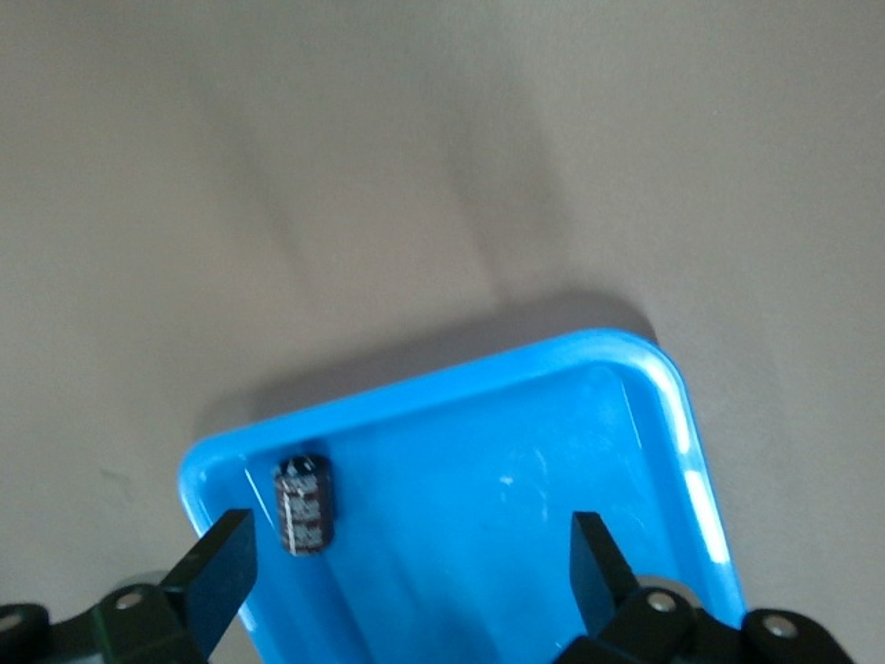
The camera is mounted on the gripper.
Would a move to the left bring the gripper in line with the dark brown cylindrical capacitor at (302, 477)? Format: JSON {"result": true}
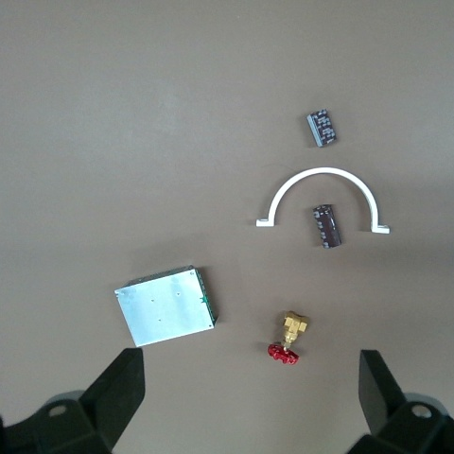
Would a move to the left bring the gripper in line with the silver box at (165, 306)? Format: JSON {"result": true}
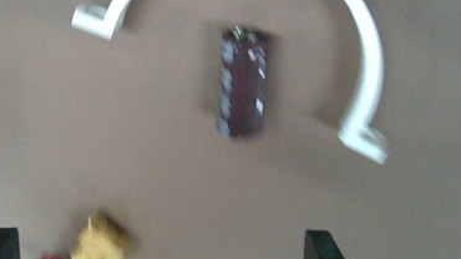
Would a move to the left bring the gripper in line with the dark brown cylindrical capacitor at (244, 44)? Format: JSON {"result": false}
